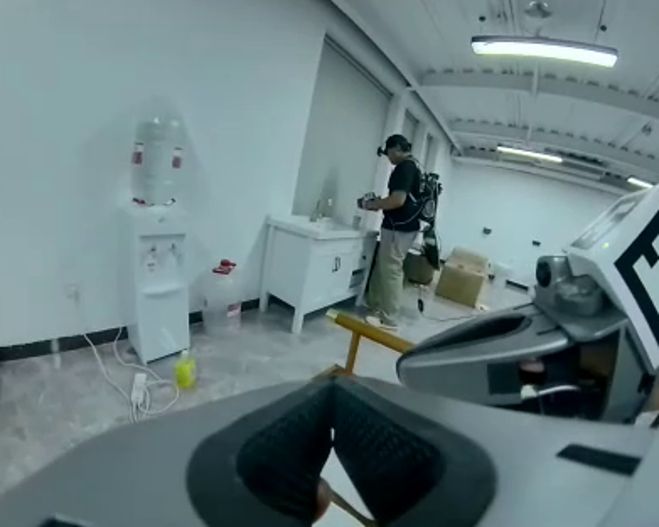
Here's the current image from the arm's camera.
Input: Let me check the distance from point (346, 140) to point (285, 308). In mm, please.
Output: 1797 mm
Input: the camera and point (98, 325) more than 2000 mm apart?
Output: no
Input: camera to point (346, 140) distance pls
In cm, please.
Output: 246.7 cm
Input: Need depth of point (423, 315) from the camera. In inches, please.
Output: 103.7 in
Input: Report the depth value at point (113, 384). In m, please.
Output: 0.966 m
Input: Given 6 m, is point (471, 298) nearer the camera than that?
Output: yes
